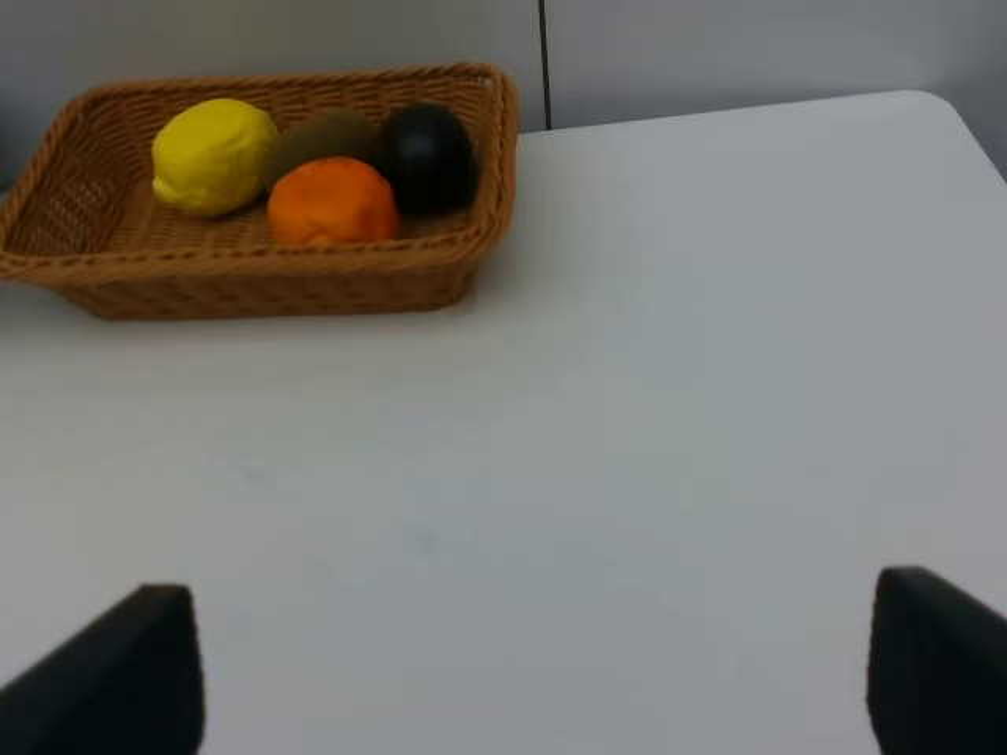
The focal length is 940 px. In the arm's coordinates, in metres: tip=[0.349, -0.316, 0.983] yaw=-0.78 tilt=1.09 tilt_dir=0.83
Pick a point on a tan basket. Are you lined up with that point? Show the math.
Tan basket: pixel (269, 276)
Spot straight below the gripper: below the picture
Offset right in the picture ≈ -0.141 m
Offset up in the picture ≈ 0.312 m
Picture right, in the arm's axes = (cos(yaw), sin(yaw)) = (cos(-0.78), sin(-0.78)) = (0.711, -0.703)
Picture up, in the arm's axes = (-sin(yaw), cos(yaw)) = (0.703, 0.711)
Move = offset right · picture right + offset up · picture up = -0.141 · (0.711, -0.703) + 0.312 · (0.703, 0.711) = (0.119, 0.321) m
Target = tip + move = (0.349, -0.316) + (0.119, 0.321) = (0.468, 0.005) m
Distance to move = √(0.119² + 0.321²) = 0.342 m
Lined up (within 0.02 m)? 0.342 ≥ 0.02, so no
